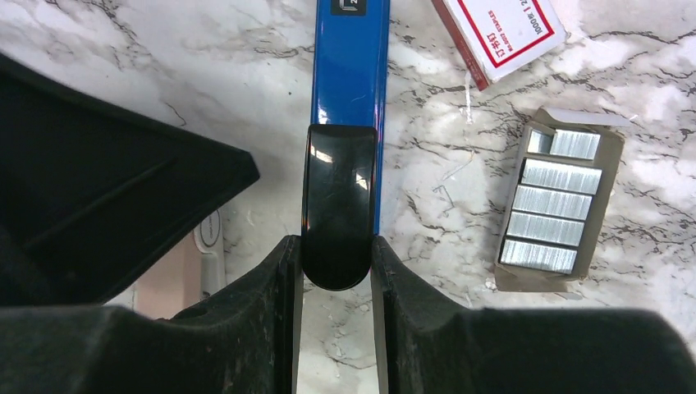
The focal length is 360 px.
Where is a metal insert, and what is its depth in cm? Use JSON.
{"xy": [554, 176], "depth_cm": 16.2}
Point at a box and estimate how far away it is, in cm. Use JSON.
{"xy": [503, 30], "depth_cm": 14.5}
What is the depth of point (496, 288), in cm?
18.2
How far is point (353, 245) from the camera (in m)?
0.133
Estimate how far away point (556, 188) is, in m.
0.163
